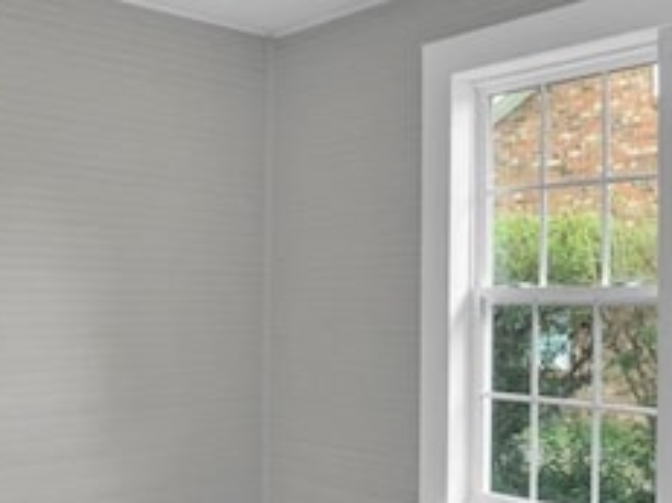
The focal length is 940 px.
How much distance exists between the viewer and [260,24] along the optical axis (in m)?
4.40

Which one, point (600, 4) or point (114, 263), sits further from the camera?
point (114, 263)

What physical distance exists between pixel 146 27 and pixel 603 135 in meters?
1.99

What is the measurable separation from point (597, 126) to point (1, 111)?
2.24 metres

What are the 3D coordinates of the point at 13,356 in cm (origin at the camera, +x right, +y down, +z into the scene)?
(-125, 41, 364)

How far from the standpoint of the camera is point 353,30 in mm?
4174

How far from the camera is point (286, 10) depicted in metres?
4.18

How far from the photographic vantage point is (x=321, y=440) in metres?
4.21

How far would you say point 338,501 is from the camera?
4.10 m

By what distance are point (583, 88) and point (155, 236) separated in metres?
1.88

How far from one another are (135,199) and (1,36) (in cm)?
83

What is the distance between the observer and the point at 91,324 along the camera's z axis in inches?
153

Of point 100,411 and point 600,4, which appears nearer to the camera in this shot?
point 600,4

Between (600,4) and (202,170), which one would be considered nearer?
(600,4)

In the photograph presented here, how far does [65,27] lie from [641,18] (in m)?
2.22

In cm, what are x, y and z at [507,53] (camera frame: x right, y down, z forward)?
(63, -72, 352)

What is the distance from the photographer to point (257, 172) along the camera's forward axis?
14.8 feet

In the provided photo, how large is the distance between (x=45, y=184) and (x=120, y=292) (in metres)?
0.54

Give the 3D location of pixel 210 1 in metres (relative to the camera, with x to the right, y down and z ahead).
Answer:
(-0.53, -1.06, 4.06)

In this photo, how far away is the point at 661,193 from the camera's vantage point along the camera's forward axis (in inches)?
121

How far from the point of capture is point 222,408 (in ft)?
14.1
